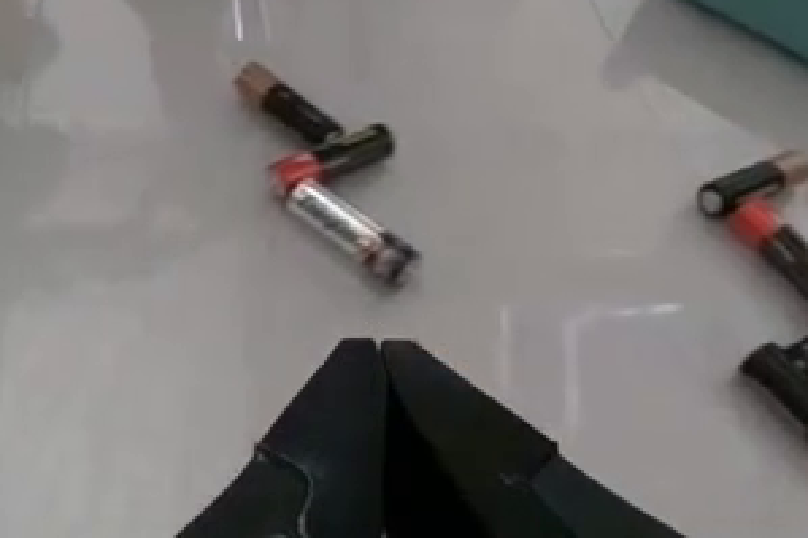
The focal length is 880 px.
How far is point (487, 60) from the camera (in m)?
0.388
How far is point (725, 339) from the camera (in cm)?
29.2
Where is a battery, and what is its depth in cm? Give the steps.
Position in the image: (385, 255)
Opposite edges: (291, 191), (409, 273)
Size in the image = √((409 - 291)² + (273 - 191)²) = 144 px
Actual size ≈ 5.1 cm
Depth = focal length · actual size / size in the image = 880 · 5.1 / 144 = 31.2 cm
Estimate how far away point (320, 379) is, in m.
0.093
